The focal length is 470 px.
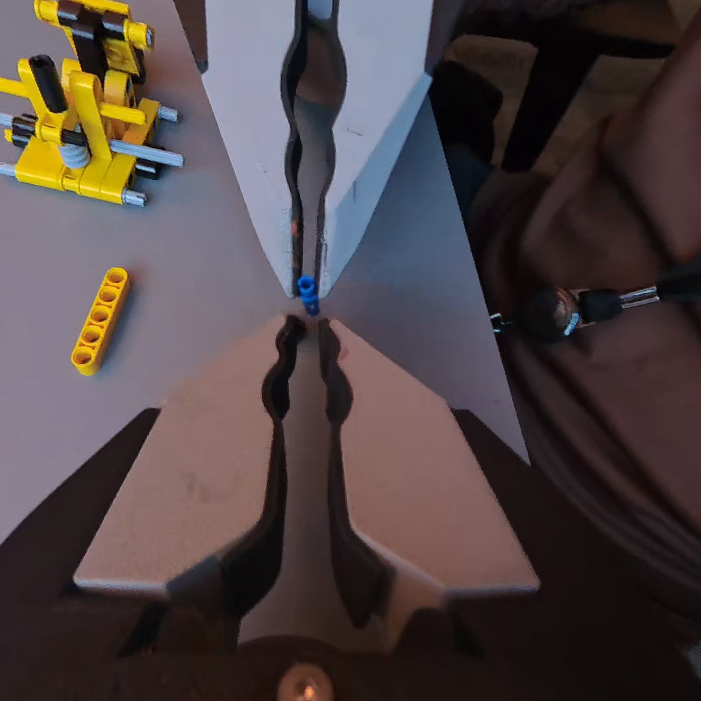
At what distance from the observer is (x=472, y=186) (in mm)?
417

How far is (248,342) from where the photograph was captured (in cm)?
11.4

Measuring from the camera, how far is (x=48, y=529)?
0.220 feet

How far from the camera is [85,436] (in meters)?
0.146

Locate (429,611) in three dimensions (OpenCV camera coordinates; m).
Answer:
(0.010, 0.033, 0.061)

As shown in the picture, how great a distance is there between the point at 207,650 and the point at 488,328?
170mm

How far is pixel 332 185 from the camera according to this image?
0.129 metres

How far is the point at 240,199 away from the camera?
199 mm

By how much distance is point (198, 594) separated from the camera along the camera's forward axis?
0.063m

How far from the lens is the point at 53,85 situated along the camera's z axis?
0.148 meters

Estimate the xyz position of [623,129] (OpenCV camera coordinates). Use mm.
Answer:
(148, -120, 280)

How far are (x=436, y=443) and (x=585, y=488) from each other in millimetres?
232
